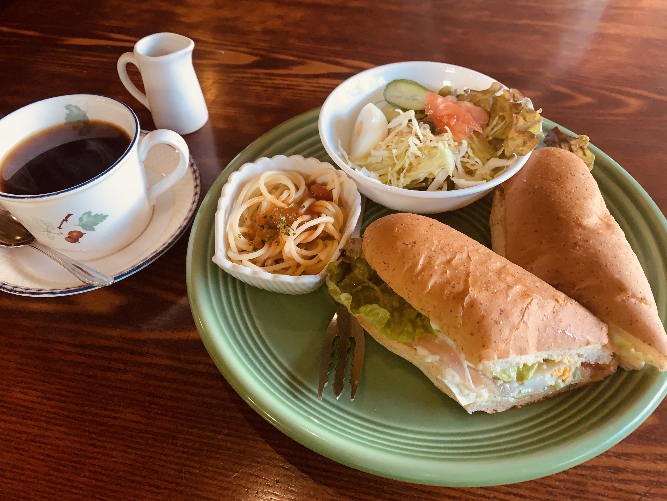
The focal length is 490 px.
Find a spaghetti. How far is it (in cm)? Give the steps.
Position in the image: (288, 222)
Opposite edges: (227, 254), (347, 178)
Size in the image = sqrt((347 - 227)^2 + (254 - 178)^2) = 142 px
Physical size: about 7.6 cm
Distance = focal length * physical size / size in the image = 490 * 7.6 / 142 = 26.2 cm
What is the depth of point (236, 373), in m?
0.208
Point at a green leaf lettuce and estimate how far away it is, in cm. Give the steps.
Position in the image: (375, 301)
Opposite edges: (329, 265), (427, 334)
Size in the image = sqrt((427 - 329)^2 + (334 - 265)^2) = 120 px
Physical size: about 5.6 cm
Distance = focal length * physical size / size in the image = 490 * 5.6 / 120 = 22.9 cm
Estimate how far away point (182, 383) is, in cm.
22.2
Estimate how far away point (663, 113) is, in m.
0.324
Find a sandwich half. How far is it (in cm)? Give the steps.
Position in the image: (467, 316)
Opposite edges: (343, 254), (601, 378)
Size in the image = sqrt((601 - 343)^2 + (378 - 254)^2) = 286 px
Physical size: about 12.3 cm
Distance = focal length * physical size / size in the image = 490 * 12.3 / 286 = 21.1 cm
